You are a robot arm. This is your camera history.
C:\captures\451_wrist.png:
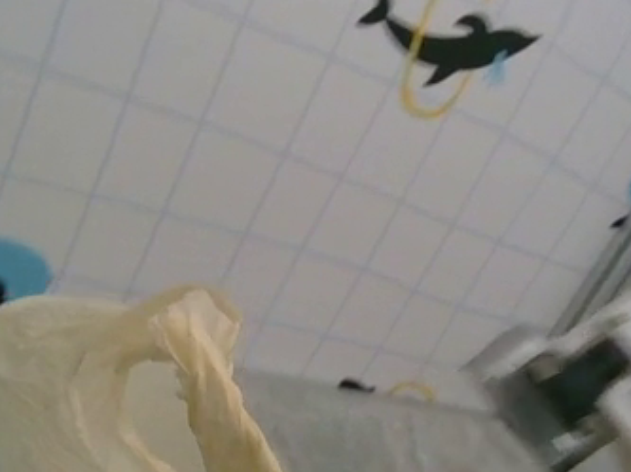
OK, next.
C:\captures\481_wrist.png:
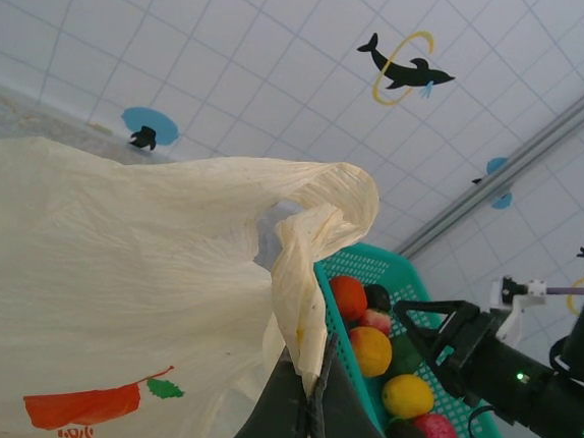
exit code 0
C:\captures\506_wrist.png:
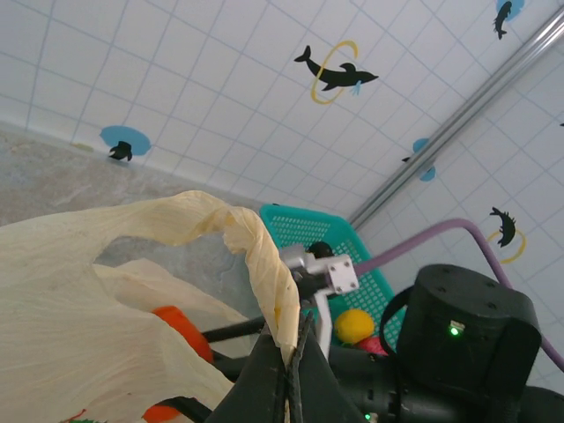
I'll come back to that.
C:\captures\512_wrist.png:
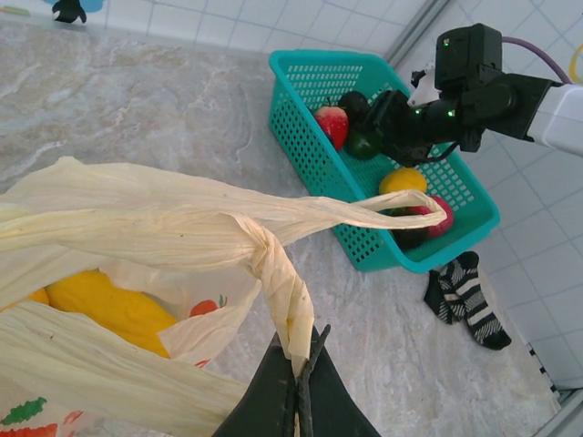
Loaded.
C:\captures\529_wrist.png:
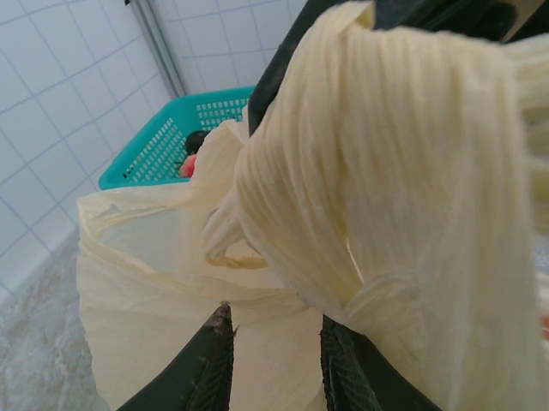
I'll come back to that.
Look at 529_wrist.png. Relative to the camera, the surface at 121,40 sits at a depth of 25.9 in.
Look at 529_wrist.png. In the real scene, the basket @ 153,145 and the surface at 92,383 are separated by 13.3 in, point to point.
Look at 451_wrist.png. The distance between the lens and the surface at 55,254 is 23.2 in.
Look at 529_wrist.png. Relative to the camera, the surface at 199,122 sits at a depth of 24.1 in.
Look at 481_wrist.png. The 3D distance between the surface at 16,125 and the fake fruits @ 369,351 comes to 22.3 in.
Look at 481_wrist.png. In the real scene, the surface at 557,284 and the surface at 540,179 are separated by 8.3 in, point to point.
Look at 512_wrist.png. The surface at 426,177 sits 23.5 in from the camera.
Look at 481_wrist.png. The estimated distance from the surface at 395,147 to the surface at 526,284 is 16.1 in.
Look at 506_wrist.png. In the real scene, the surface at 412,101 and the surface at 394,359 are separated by 26.1 in, point to point.
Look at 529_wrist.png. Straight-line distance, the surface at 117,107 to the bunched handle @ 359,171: 28.0 in.
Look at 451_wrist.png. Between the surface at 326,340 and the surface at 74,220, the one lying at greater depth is the surface at 326,340.
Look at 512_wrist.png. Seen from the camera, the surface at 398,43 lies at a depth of 30.8 in.
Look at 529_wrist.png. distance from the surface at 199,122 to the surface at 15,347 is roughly 16.7 in
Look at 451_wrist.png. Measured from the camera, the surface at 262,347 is 28.4 in away.
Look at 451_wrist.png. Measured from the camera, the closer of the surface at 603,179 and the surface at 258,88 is the surface at 258,88.
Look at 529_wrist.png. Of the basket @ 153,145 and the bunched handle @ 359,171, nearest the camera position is the bunched handle.
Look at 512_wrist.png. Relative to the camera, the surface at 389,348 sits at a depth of 18.0 in.
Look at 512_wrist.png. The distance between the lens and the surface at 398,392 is 17.0 in.
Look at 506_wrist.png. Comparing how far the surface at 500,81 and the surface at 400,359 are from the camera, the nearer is the surface at 400,359.
